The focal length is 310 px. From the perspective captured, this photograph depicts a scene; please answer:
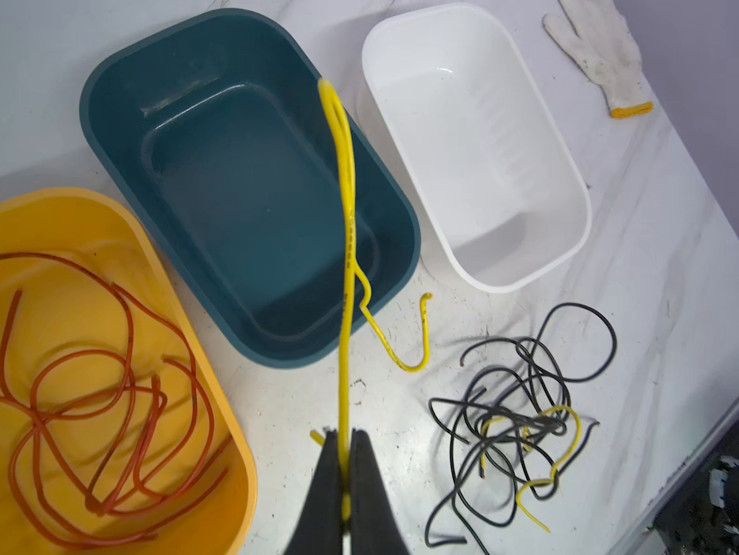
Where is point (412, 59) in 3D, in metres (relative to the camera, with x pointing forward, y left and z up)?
(0.323, -0.043, 0.210)

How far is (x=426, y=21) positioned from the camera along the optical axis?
0.954 ft

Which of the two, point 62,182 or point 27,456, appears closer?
point 27,456

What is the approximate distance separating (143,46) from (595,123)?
19.52 inches

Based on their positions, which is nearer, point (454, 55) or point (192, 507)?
point (192, 507)

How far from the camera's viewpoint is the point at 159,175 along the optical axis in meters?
0.253

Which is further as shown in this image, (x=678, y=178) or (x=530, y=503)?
(x=678, y=178)

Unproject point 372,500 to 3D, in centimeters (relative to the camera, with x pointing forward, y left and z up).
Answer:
(6.8, 0.0, -4.5)

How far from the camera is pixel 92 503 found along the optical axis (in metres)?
0.212

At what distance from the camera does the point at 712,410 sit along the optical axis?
1.311 ft

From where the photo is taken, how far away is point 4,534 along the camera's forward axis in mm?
183

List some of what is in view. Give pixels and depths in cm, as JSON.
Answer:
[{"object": "teal bin", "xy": [210, 81], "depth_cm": 26.3}]

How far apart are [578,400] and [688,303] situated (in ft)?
0.683

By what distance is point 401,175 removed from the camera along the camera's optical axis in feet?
0.867

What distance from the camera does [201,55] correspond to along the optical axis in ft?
0.788

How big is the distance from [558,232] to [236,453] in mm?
345

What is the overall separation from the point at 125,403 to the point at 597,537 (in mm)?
452

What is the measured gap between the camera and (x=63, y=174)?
0.778ft
